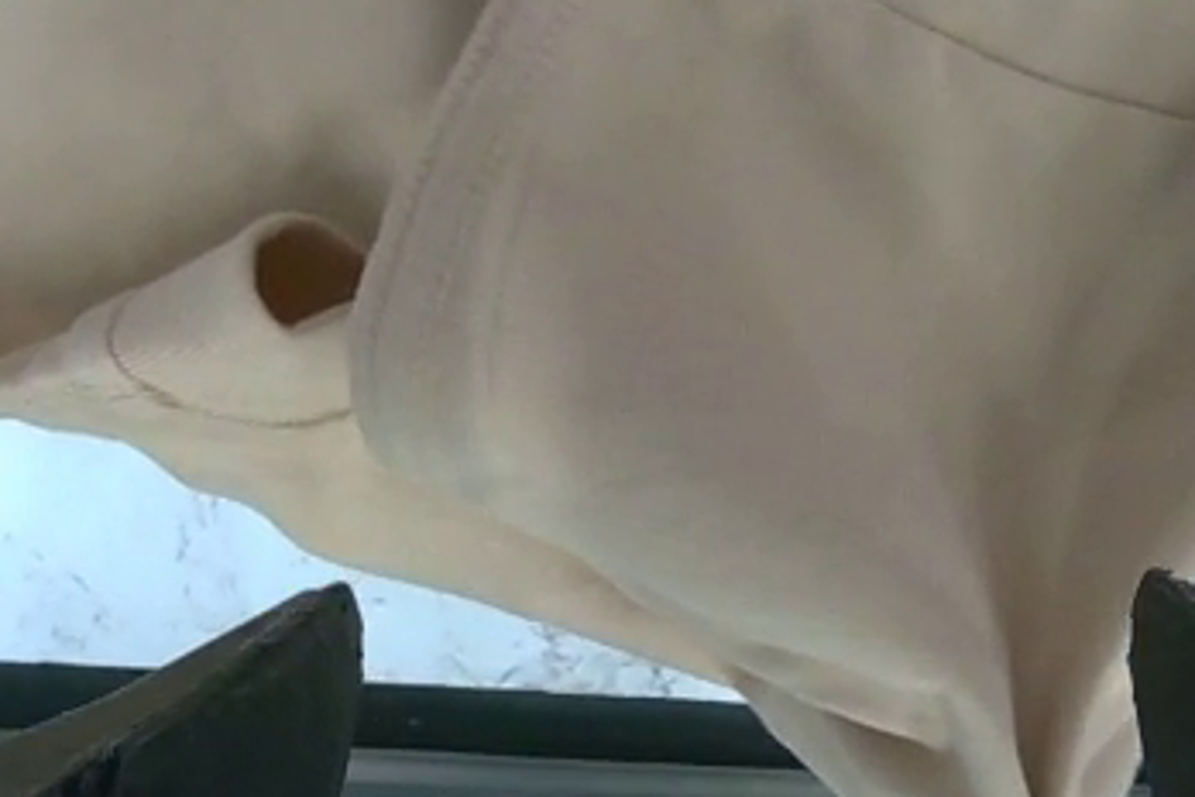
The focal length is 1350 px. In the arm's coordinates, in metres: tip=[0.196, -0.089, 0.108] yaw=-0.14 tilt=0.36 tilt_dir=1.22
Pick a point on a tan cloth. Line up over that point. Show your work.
Tan cloth: at (1014, 152)
Going straight down, the gripper lands at: (724, 489)
Error right in the image ≈ 0.048 m
Error up in the image ≈ 0.027 m
Image right, in the arm's axes = (cos(yaw), sin(yaw)) = (cos(-0.14), sin(-0.14)) = (0.990, -0.140)
Image up, in the arm's axes = (-sin(yaw), cos(yaw)) = (0.140, 0.990)
Move = error right * image right + error up * image up = 0.048 * (0.990, -0.140) + 0.027 * (0.140, 0.990) = (0.051, 0.020) m
New position = tip + move = (0.196, -0.089) + (0.051, 0.020) = (0.247, -0.069) m
Length of the move = sqrt(0.051^2 + 0.020^2) = 0.055 m
Lined up before the move (within 0.02 m)? 0.055 >= 0.02, so no
